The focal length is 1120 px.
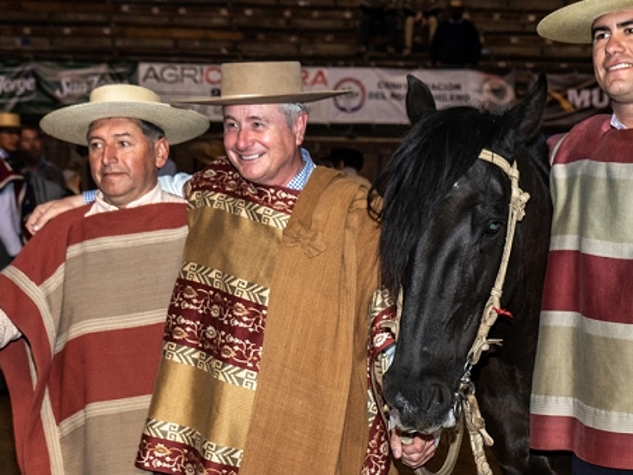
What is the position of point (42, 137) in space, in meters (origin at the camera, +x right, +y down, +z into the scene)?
(-4.17, -1.52, 17.29)

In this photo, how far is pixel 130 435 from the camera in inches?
137

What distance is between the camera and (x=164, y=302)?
346 cm

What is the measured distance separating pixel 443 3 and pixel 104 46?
233 inches

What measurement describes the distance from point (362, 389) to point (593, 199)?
872mm

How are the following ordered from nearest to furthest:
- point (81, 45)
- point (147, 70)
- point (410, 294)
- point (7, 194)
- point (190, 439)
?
point (410, 294) < point (190, 439) < point (7, 194) < point (147, 70) < point (81, 45)

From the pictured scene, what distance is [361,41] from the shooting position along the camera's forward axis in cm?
1824

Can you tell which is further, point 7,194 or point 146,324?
point 7,194

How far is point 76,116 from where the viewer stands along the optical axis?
3664 mm

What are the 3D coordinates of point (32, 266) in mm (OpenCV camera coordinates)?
(-880, 89, 3526)

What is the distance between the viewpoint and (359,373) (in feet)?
10.3

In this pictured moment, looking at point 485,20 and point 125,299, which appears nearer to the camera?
point 125,299

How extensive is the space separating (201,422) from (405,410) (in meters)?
0.78

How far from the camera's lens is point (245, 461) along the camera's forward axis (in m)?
3.06

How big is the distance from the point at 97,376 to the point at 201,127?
930 millimetres

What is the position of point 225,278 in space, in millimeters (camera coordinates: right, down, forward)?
(-254, 116, 3157)

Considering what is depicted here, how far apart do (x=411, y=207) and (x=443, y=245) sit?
0.12m

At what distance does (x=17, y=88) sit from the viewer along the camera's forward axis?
16.0 metres

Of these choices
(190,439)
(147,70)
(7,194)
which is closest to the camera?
(190,439)

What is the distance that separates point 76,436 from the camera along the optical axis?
3.54 m

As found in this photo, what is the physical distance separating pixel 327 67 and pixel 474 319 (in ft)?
44.1

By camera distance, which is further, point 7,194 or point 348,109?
point 348,109

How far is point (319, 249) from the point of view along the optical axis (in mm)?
3087
